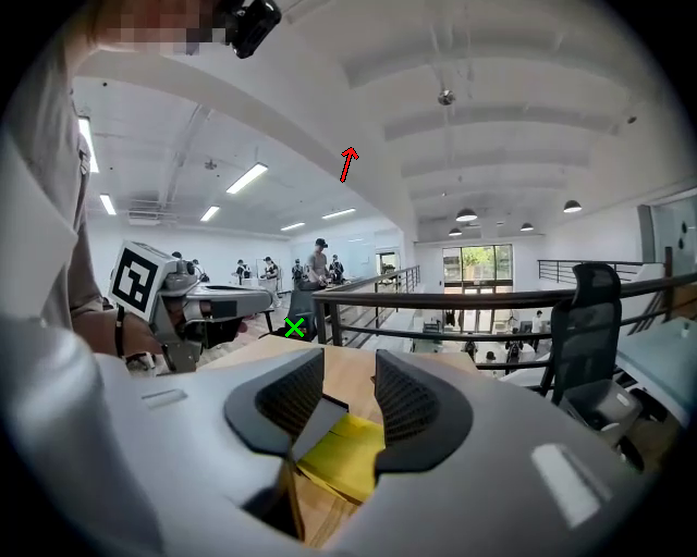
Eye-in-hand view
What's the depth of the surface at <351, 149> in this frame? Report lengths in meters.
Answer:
About 1.65 m
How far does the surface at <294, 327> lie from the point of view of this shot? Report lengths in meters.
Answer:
About 1.89 m
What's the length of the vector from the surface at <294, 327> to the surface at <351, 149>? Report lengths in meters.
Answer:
About 2.20 m
